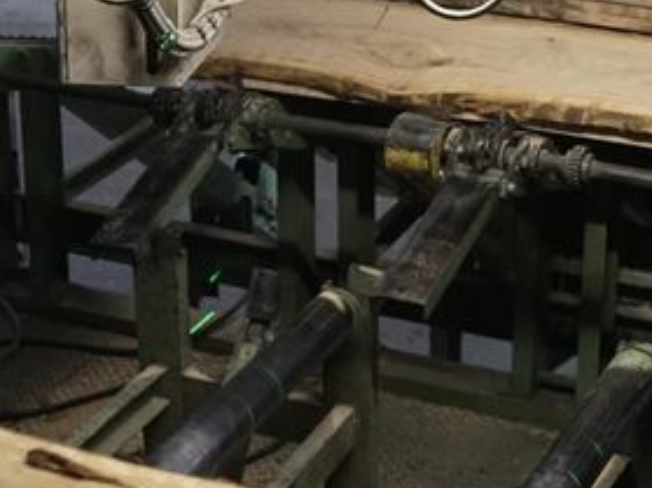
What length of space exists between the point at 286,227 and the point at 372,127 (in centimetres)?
39

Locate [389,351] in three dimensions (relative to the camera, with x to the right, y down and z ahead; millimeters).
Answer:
(142, 242, 4029)

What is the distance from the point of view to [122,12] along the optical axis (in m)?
3.29

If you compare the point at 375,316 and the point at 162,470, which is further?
the point at 375,316

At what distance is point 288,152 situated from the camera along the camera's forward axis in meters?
3.73

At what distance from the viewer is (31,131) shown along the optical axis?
13.7ft

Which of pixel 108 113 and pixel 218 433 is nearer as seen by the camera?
pixel 218 433

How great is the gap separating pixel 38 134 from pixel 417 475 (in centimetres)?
119

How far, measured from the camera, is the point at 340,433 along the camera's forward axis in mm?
3250

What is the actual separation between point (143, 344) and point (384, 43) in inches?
30.5

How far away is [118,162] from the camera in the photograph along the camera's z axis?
176 inches

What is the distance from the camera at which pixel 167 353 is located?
11.7 ft

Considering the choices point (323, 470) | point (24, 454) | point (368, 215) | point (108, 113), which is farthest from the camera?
point (108, 113)

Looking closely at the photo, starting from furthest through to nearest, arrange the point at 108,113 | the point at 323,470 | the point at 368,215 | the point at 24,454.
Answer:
1. the point at 108,113
2. the point at 368,215
3. the point at 323,470
4. the point at 24,454

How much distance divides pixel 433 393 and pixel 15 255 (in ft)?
3.87

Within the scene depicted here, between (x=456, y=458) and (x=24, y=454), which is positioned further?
(x=456, y=458)

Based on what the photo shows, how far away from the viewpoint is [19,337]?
4.28m

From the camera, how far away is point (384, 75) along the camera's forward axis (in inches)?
139

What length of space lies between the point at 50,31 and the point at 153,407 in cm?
286

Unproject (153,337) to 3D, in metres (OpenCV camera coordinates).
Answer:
(-0.35, 0.19, 3.59)

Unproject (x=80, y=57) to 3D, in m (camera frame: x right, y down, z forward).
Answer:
(-0.44, -0.33, 3.19)

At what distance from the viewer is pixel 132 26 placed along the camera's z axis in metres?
3.34

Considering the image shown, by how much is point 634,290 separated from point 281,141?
866 millimetres
